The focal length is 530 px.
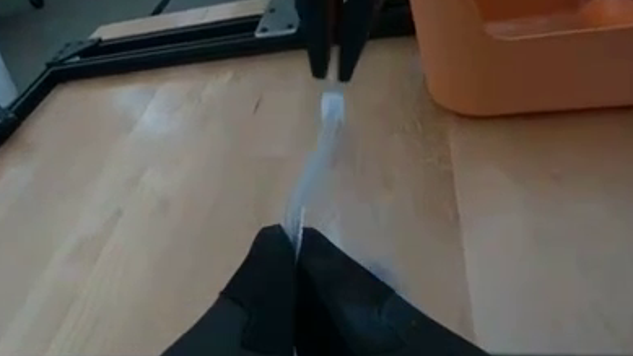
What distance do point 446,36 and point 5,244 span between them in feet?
1.274

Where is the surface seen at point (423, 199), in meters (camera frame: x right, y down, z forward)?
(0.073, 0.014, 0.380)

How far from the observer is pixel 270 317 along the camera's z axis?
0.068 meters

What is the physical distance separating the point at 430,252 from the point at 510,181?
8.4cm

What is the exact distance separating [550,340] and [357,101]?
0.268 metres

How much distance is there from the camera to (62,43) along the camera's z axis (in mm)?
2809

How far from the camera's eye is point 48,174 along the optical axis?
1.591 ft

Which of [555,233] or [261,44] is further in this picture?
[261,44]

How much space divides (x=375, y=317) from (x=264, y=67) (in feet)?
1.741

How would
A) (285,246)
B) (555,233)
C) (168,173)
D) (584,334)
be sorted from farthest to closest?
(168,173) > (555,233) > (584,334) > (285,246)

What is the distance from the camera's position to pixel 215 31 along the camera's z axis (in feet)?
2.108

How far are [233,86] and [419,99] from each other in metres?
0.195

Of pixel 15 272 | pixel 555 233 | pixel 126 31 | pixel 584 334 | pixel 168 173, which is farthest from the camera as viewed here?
pixel 126 31

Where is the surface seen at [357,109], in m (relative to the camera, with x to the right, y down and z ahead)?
(0.035, -0.061, 0.480)

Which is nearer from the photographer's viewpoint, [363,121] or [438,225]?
[438,225]

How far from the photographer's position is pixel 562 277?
316 millimetres

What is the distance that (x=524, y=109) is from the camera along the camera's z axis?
0.420 m

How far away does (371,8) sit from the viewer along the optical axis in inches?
8.08

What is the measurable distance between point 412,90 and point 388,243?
187 millimetres

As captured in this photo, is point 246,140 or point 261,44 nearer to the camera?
point 246,140

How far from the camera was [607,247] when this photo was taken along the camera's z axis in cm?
32.7

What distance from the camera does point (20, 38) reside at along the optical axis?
3.007 meters

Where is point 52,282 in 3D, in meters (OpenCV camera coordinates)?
(-0.196, 0.078, 0.371)
